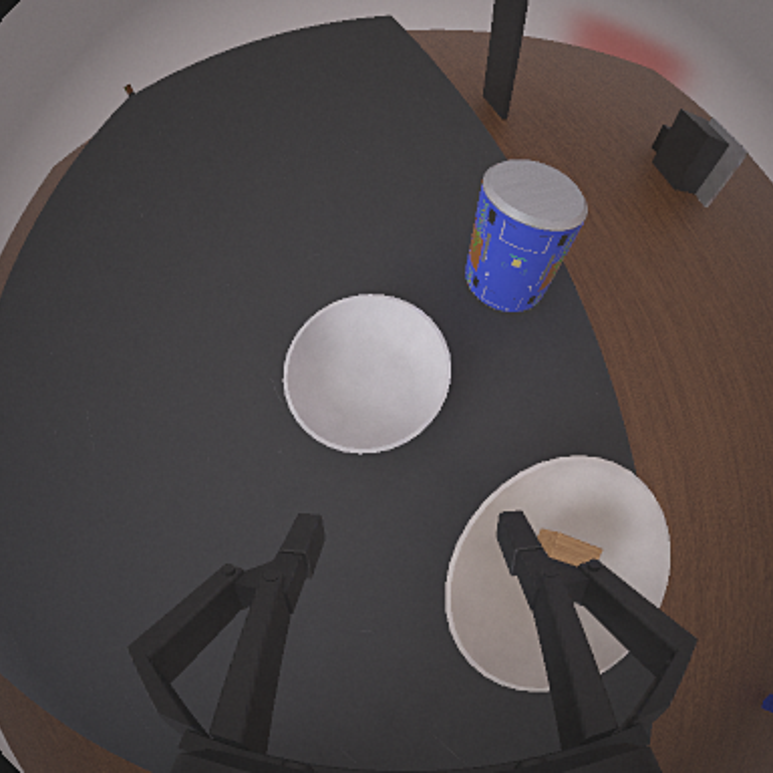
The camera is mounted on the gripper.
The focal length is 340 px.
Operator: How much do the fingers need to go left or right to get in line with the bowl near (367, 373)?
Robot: 0.03 m to the left
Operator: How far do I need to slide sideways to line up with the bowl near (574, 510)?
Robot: 0.12 m to the right
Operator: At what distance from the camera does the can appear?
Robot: 0.19 m
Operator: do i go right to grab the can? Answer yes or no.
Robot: Yes
